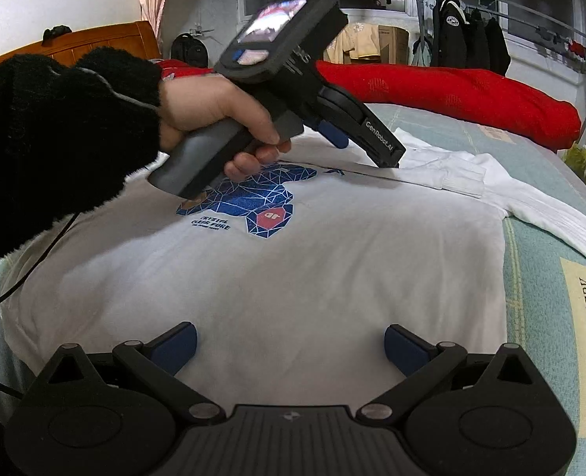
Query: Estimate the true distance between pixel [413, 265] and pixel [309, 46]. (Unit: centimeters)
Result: 16 centimeters.
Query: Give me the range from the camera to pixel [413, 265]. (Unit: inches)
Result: 7 inches.
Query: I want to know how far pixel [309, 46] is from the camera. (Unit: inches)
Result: 6 inches.
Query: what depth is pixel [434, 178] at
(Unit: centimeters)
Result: 27 centimeters.
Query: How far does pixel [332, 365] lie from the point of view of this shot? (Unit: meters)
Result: 0.13 meters.
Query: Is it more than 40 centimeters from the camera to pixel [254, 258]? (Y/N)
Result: N.
